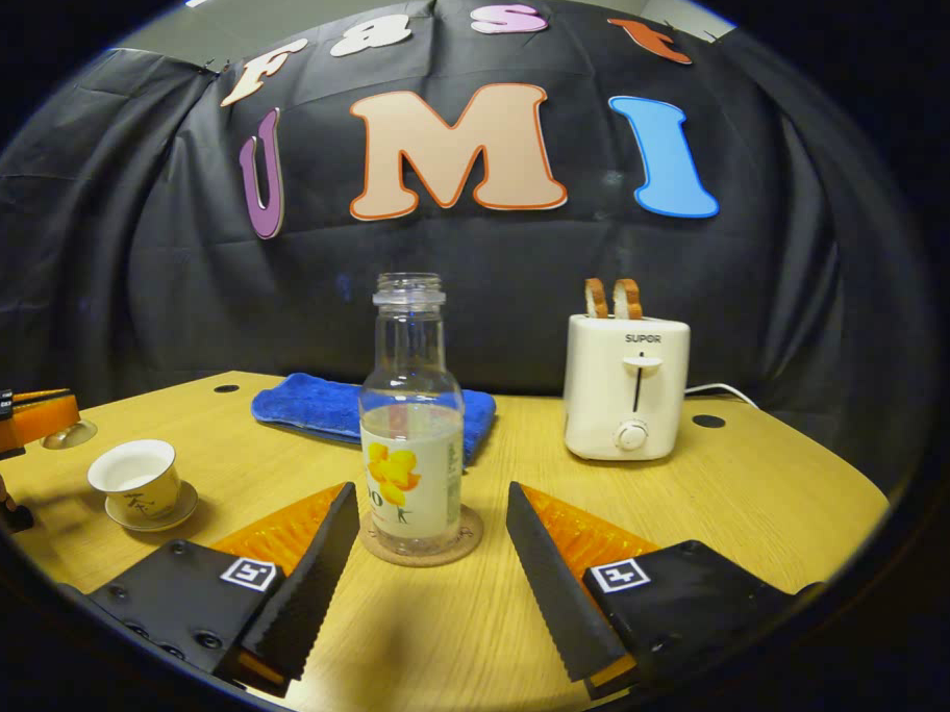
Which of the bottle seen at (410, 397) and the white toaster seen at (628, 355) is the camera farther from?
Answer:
The white toaster.
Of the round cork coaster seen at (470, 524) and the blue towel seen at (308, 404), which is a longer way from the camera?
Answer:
The blue towel.
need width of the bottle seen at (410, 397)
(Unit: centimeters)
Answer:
5.4 cm.
